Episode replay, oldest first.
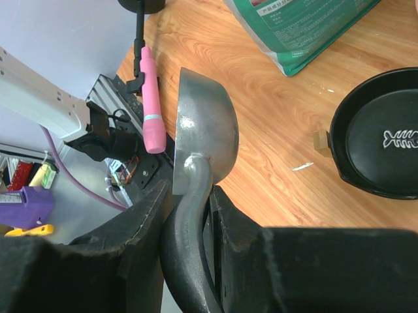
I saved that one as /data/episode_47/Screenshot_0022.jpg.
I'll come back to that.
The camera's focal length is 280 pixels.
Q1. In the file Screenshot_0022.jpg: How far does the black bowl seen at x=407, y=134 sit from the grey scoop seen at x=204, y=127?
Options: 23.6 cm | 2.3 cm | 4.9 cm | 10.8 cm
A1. 23.6 cm

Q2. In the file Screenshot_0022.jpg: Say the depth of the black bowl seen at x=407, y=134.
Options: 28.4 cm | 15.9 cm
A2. 28.4 cm

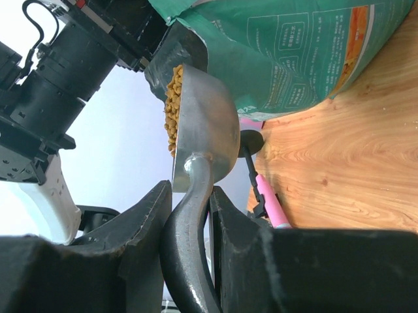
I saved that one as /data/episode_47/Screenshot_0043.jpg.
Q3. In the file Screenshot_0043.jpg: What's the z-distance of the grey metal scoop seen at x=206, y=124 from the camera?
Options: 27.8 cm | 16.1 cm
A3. 16.1 cm

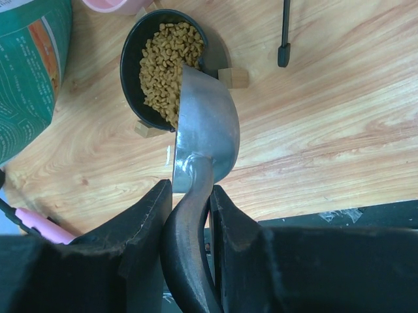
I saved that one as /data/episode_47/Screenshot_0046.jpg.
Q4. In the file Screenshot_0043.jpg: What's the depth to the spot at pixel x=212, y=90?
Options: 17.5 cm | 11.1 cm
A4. 17.5 cm

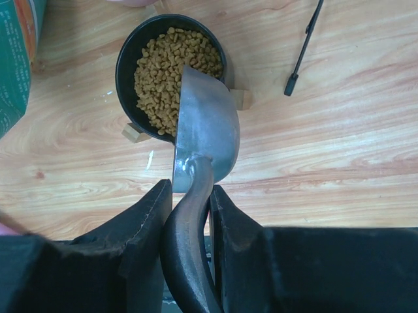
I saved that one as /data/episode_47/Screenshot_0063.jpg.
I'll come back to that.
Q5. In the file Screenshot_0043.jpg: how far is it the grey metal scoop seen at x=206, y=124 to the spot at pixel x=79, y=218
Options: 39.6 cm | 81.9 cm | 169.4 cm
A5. 39.6 cm

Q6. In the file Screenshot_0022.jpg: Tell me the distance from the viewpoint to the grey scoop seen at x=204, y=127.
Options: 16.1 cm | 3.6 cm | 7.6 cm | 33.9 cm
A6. 16.1 cm

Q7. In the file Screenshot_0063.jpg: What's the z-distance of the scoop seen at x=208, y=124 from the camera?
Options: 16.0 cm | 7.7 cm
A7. 16.0 cm

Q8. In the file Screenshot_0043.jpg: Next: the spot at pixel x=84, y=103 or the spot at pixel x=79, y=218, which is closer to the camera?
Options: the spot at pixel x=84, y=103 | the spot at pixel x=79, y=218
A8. the spot at pixel x=84, y=103

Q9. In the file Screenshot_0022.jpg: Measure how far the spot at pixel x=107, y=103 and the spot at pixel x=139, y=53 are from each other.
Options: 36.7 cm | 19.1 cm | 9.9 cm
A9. 19.1 cm

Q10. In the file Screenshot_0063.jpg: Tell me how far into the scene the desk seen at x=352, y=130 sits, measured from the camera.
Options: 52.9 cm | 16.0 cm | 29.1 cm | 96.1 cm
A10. 29.1 cm

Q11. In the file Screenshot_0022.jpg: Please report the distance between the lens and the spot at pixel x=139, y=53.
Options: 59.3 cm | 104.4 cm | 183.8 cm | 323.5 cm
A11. 59.3 cm

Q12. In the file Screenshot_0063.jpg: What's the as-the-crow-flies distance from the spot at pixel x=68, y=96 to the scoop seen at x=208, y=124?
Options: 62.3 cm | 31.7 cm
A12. 31.7 cm

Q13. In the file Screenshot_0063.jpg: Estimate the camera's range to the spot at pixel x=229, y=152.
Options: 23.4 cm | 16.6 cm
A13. 16.6 cm

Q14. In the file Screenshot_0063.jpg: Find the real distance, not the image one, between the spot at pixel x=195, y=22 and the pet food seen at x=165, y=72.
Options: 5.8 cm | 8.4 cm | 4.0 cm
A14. 5.8 cm

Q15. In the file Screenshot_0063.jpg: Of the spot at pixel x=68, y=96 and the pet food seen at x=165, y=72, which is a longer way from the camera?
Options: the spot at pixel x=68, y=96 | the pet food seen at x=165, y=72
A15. the spot at pixel x=68, y=96

